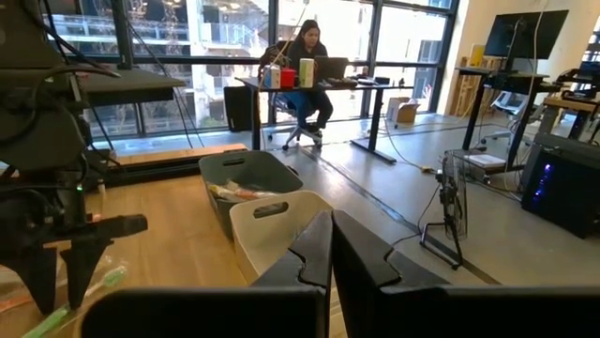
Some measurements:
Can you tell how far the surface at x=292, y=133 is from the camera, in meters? I'd say 3.389 meters.
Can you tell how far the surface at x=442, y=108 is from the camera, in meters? I'd say 5.098 meters.
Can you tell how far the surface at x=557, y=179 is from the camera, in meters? I'd say 2.207 meters.
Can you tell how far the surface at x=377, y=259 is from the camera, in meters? I'd say 0.068 meters.
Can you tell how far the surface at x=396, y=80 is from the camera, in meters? I'd say 4.617 meters.
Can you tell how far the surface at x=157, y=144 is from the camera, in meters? I'd say 3.265 meters.
